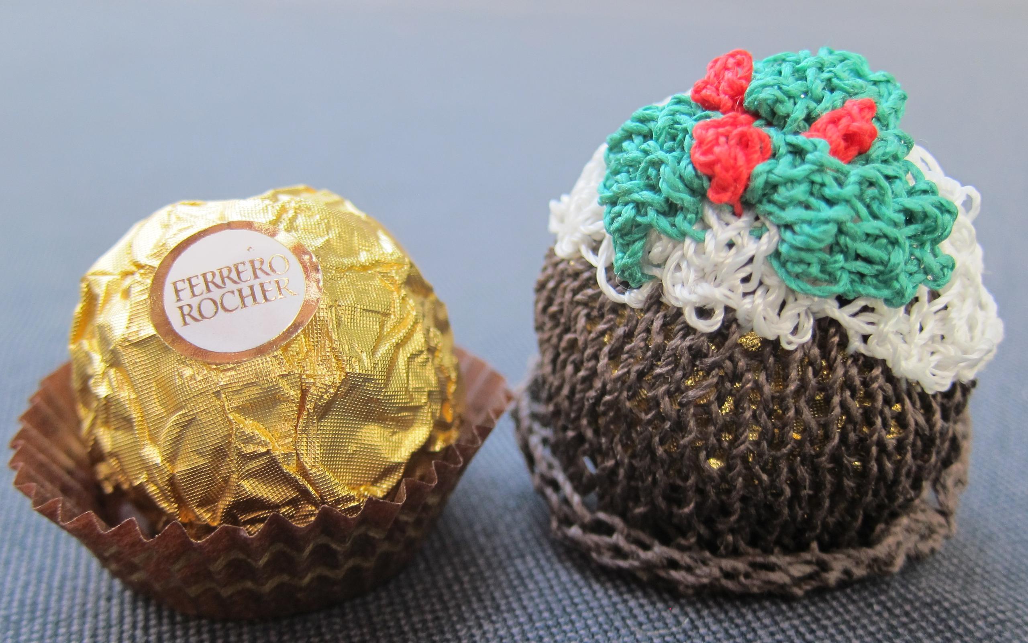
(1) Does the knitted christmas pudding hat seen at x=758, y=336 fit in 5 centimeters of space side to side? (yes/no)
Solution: yes
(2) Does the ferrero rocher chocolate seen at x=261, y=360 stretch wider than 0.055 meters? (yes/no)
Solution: no
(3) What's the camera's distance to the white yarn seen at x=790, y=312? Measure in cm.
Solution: 8.9 centimeters
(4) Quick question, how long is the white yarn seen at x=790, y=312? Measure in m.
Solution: 0.034 meters
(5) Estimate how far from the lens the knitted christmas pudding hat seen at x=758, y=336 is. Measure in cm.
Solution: 9.0 centimeters
